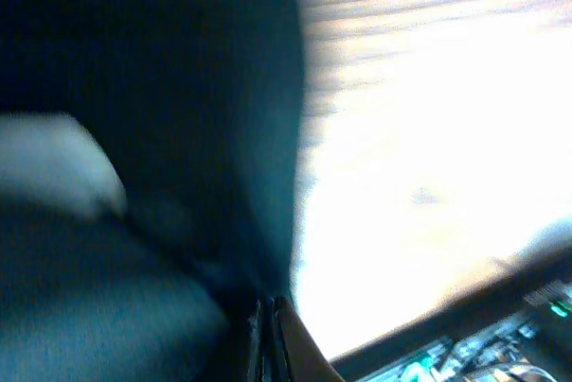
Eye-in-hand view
**Horizontally speaking, is the dark cloth seen at 84,281 right of the tool tip?**
No

**how far do I still have to push forward to be even with the dark cloth seen at 84,281**
About 2 cm

